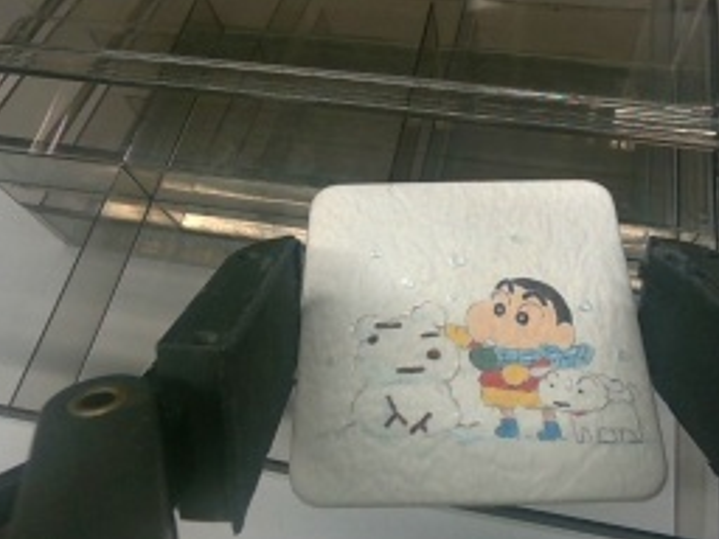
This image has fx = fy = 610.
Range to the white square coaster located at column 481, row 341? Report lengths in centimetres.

I'd say 8.6 centimetres.

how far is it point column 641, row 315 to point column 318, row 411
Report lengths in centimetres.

They're about 4.9 centimetres apart.

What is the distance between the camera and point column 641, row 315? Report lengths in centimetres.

That's 8.8 centimetres.

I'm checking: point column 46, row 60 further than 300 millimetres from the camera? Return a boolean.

False

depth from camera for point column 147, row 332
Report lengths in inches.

Point column 147, row 332 sits about 9.5 inches away.

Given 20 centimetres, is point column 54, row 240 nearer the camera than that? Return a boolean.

False

